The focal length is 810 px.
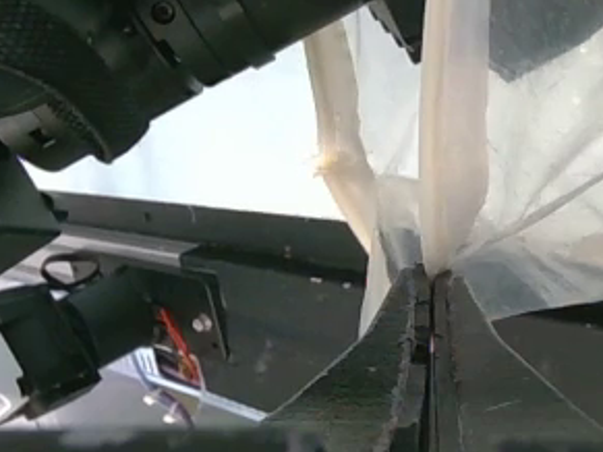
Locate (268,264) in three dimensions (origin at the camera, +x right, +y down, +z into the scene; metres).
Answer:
(-0.024, 0.025, 0.575)

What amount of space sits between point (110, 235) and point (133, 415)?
18.8 centimetres

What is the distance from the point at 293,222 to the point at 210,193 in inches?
3.29

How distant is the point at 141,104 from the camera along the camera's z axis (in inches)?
8.98

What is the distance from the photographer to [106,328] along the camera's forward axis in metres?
0.65

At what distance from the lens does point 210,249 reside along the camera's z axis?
626 mm

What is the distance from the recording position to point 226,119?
21.87 inches

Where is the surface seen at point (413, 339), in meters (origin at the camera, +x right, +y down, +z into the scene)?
(0.014, 0.014, 0.105)

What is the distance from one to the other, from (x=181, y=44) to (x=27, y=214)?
6.2 centimetres

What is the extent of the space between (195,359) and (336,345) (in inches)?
6.79

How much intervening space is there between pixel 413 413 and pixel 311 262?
0.47 meters

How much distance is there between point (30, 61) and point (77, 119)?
2.7 centimetres

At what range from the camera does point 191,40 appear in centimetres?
22.2

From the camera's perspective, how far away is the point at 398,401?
0.09 m

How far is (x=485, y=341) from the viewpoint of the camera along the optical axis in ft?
0.34

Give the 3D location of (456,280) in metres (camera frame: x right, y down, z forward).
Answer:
(0.025, 0.009, 0.130)

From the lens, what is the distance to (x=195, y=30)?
221 millimetres

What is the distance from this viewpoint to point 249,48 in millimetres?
228

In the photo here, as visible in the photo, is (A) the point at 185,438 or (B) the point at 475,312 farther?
(B) the point at 475,312
